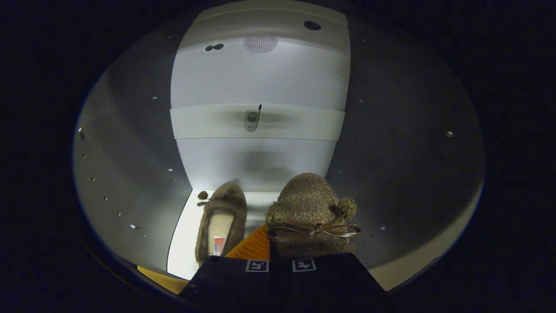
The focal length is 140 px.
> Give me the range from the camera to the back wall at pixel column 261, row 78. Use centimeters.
20.0 centimeters
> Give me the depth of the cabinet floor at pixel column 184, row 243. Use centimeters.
17.6 centimeters
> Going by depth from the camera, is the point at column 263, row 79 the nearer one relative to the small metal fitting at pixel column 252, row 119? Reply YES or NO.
YES
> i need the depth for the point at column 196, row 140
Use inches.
9.9 inches
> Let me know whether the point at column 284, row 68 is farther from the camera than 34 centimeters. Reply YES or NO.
NO
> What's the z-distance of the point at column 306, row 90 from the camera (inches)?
8.6 inches
